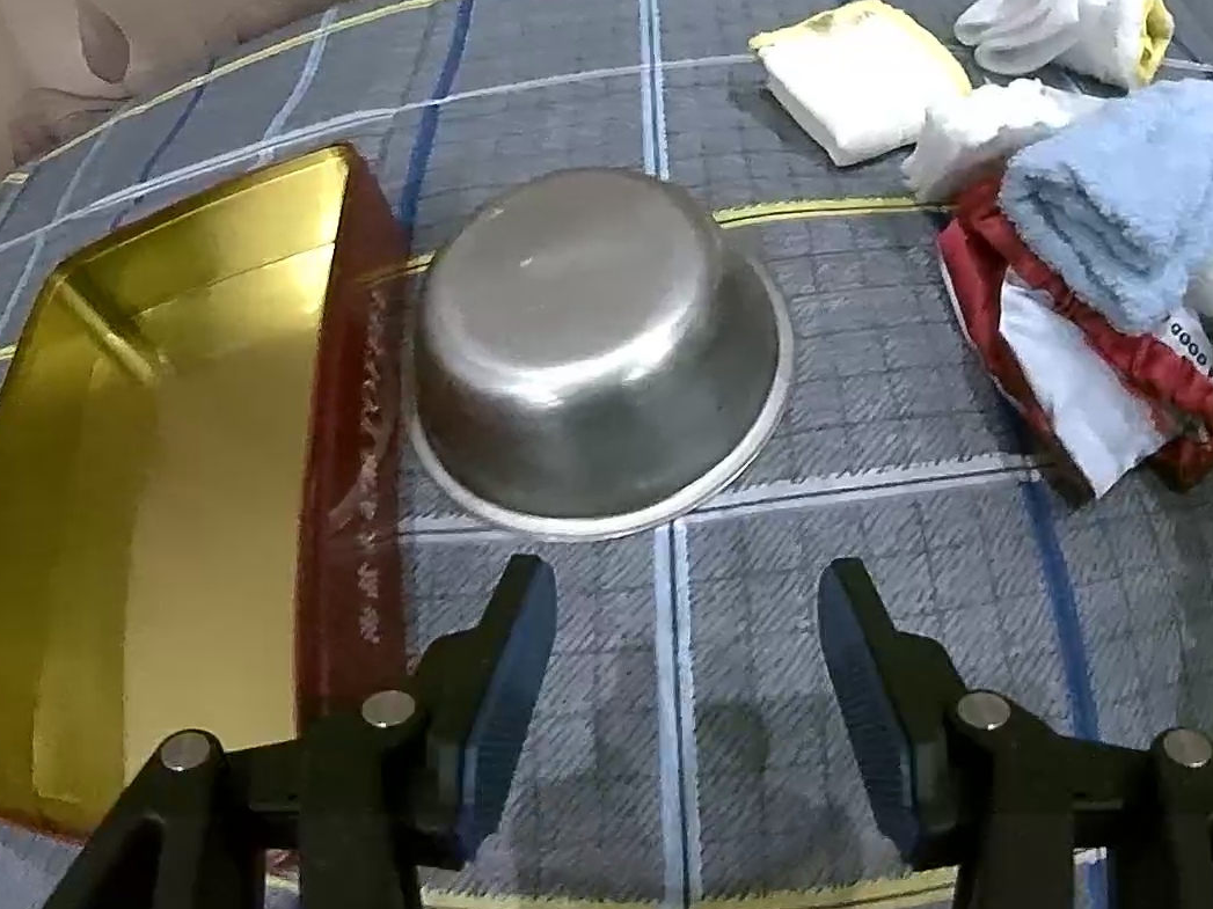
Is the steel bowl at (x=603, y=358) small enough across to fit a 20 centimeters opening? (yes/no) yes
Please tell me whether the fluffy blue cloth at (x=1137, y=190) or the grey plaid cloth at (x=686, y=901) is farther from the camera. fluffy blue cloth
